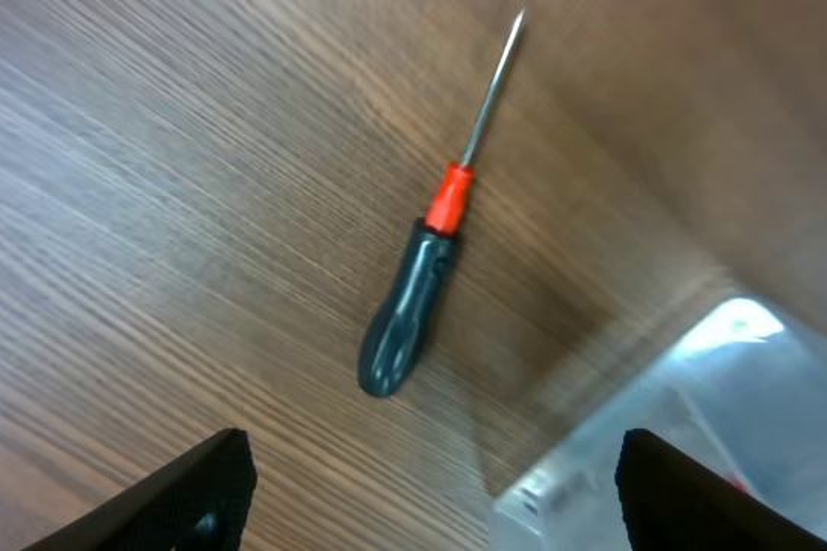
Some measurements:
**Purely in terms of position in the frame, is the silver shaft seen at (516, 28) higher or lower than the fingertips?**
higher

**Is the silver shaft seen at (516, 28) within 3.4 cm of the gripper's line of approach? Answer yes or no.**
no

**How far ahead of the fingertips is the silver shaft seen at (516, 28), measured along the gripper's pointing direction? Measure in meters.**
0.104 m

